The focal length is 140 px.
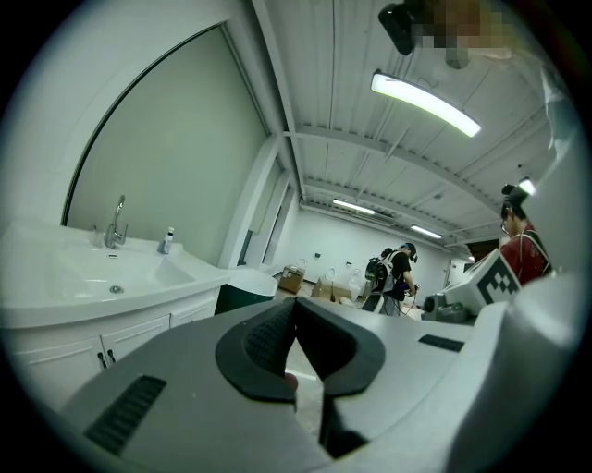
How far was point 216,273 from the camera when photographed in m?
0.710

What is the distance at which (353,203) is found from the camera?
11.188ft

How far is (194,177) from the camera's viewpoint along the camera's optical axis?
3.240ft

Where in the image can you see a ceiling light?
(425, 101)

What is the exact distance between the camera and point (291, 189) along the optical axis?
12.018 feet

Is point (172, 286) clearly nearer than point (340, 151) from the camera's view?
Yes

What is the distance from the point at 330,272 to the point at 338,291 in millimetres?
2089

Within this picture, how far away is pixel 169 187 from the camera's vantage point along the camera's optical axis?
79.0cm

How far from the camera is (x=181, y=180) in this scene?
0.874m

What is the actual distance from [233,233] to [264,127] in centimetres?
156.1

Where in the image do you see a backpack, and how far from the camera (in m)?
(393,276), 1.376 m

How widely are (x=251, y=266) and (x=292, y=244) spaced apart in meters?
1.863

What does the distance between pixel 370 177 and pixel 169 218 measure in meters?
3.269

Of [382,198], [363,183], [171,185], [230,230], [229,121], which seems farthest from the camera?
[382,198]

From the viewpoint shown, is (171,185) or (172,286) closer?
(172,286)

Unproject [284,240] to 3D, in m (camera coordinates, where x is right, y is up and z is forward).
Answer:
(-0.266, -0.203, 3.971)

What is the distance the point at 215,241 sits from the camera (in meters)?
1.513

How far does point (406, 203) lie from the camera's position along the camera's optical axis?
116.03 inches

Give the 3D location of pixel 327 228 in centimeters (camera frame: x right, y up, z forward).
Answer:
(106.8, 15.5, 427.0)
